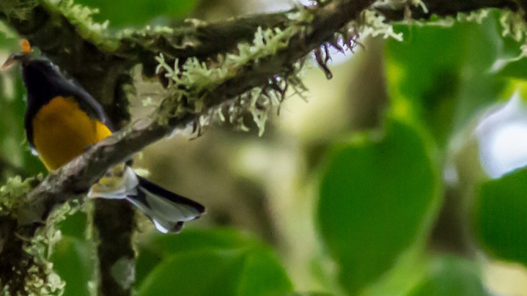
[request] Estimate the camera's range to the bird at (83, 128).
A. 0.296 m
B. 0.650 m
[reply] B
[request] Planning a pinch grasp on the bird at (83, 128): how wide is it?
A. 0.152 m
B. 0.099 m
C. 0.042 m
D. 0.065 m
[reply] C
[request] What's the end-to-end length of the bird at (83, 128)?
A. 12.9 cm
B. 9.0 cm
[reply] A
